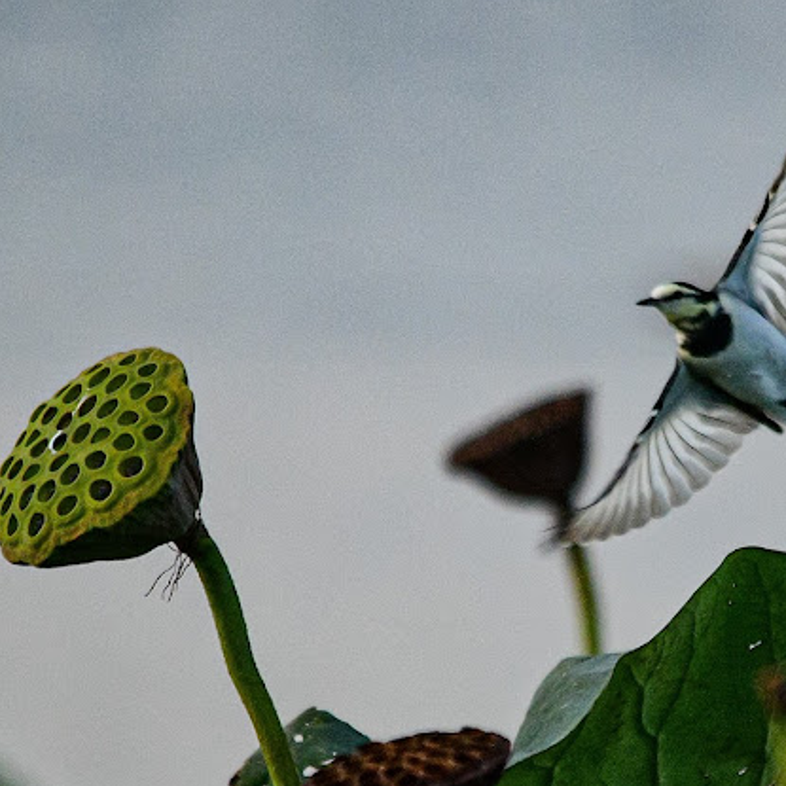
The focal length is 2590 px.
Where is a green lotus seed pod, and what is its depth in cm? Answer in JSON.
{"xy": [103, 466], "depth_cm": 97.3}
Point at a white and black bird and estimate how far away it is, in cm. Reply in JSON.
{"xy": [758, 366], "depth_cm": 124.2}
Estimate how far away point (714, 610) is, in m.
1.081
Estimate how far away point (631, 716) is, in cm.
108.3
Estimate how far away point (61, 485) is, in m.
0.973
